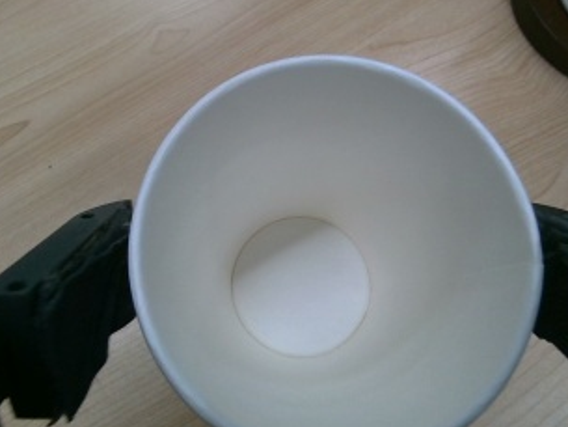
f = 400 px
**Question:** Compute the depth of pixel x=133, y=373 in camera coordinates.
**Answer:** 6 in

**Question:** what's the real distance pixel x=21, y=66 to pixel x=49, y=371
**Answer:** 7 in

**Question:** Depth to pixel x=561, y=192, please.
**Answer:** 7 in

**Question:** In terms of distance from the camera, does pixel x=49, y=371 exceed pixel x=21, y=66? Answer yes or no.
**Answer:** no

